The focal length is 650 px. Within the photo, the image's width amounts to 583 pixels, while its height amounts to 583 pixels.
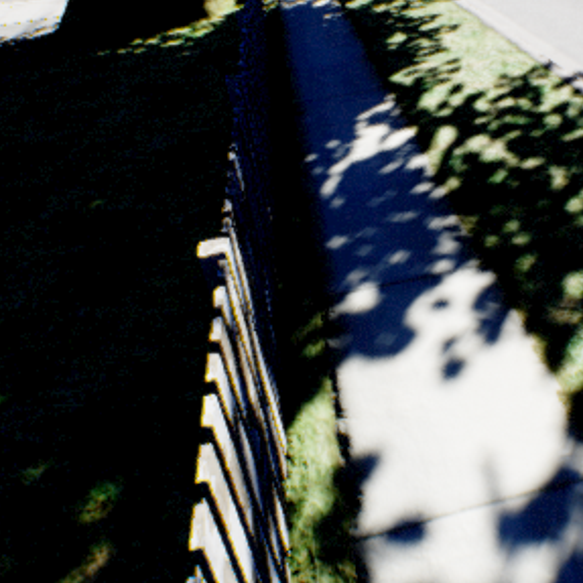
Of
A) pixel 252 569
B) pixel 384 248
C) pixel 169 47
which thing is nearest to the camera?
pixel 252 569

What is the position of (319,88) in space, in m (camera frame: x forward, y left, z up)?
(8.05, -0.38, 2.61)

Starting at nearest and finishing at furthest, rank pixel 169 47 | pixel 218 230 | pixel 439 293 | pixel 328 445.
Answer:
pixel 328 445, pixel 439 293, pixel 218 230, pixel 169 47

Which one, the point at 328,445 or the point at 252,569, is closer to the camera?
the point at 252,569

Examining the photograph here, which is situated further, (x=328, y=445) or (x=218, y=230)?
(x=218, y=230)

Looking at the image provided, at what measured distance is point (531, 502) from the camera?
293cm

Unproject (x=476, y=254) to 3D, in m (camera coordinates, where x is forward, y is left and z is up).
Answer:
(4.48, -1.32, 0.27)

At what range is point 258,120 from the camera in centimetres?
586

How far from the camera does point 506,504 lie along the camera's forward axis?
2.95 m

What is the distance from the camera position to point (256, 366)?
3.10 m

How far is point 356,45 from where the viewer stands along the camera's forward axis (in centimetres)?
940

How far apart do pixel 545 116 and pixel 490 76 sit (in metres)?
1.50

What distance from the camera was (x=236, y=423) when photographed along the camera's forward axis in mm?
2408

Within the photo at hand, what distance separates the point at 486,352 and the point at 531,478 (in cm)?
86

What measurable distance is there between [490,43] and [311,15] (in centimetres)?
434

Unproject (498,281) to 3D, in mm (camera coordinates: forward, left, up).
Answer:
(4191, -1386, 75)

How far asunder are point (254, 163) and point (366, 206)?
1.11 m

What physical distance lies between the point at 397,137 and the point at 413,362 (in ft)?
10.8

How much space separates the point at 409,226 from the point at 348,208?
642mm

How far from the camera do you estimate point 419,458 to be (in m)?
3.26

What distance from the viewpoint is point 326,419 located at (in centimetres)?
360

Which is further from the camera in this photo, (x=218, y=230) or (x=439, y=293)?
(x=218, y=230)

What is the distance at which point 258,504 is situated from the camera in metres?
2.58
